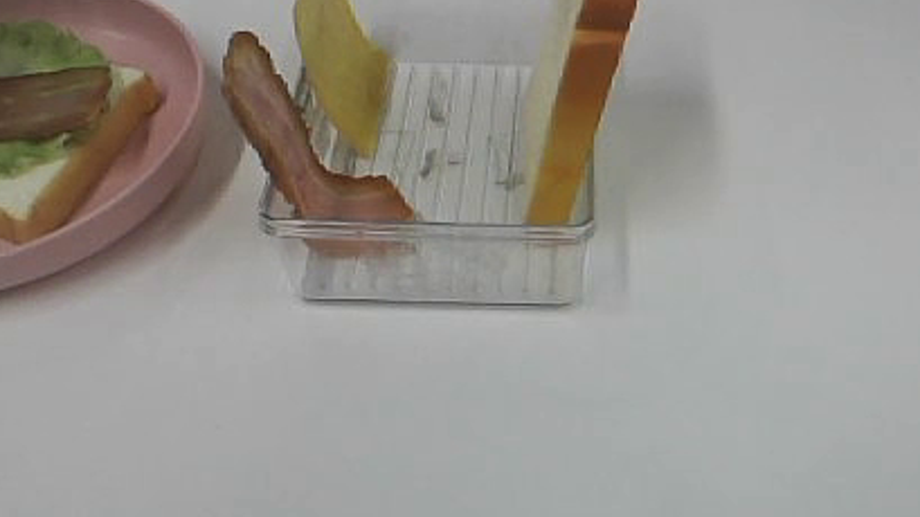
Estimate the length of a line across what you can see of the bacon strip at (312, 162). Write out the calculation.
Actual size ≈ 7.8 cm
Endpoints: (223, 68), (365, 218)
Size in the image = √((365 - 223)² + (218 - 68)²) = 207 px
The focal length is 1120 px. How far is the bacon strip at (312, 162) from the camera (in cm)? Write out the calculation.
Depth = focal length × actual size / size in the image = 1120 × 7.8 / 207 = 42.2 cm
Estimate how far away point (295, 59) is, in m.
0.504
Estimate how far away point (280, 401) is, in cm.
44.2
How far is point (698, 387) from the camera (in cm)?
44.6
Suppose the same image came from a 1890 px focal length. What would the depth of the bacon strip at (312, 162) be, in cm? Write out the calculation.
Depth = focal length × actual size / size in the image = 1890 × 7.8 / 207 = 71.2 cm
